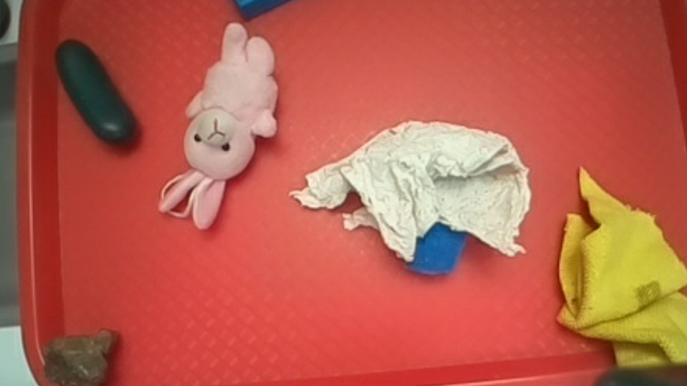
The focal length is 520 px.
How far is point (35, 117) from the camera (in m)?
0.297
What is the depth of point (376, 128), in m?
0.305
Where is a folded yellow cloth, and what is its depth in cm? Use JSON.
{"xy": [628, 282], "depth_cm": 28.2}
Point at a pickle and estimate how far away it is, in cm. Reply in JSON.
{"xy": [97, 91], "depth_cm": 29.6}
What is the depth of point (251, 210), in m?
0.303
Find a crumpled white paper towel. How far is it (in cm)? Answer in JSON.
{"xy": [426, 187], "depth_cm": 27.6}
